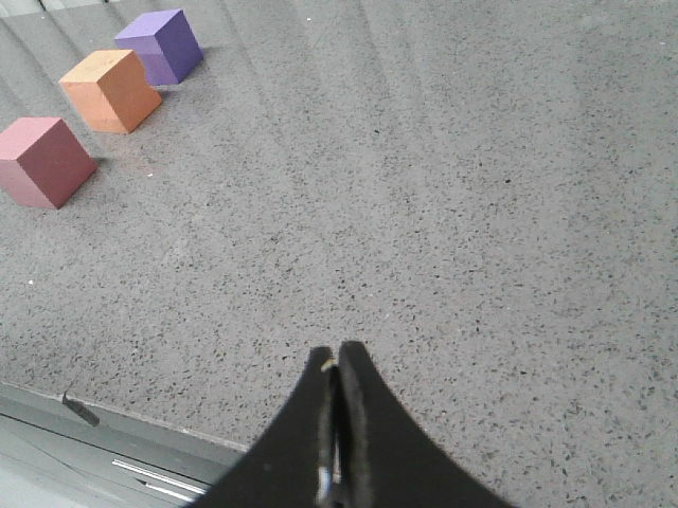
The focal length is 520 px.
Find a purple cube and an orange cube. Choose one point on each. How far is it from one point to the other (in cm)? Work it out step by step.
Purple cube: pixel (159, 36), depth ≈ 56.9 cm
Orange cube: pixel (107, 87), depth ≈ 52.0 cm
Gap across the image ≈ 7.8 cm
Depth gap = 56.9 − 52.0 = 4.9 cm
Distance = √(gap across the image² + depth gap²) = √(7.8² + 4.9²) = 9.2 cm
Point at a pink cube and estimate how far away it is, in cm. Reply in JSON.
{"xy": [46, 164], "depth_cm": 46.6}
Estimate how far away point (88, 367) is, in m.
0.341
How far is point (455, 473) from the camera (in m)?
0.067
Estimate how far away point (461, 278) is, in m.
0.312
